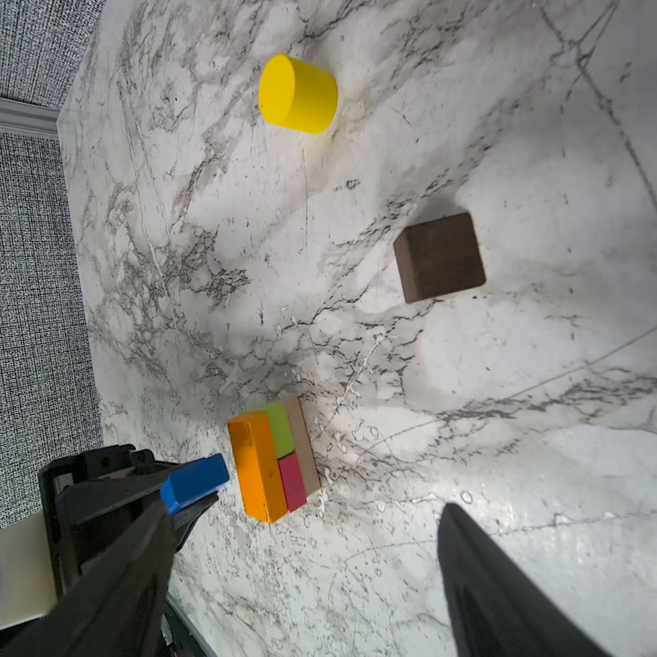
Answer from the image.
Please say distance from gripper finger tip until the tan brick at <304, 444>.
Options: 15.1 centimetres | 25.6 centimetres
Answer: 15.1 centimetres
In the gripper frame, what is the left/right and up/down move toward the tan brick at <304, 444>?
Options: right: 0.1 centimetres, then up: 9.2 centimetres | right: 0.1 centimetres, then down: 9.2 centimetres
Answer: right: 0.1 centimetres, then down: 9.2 centimetres
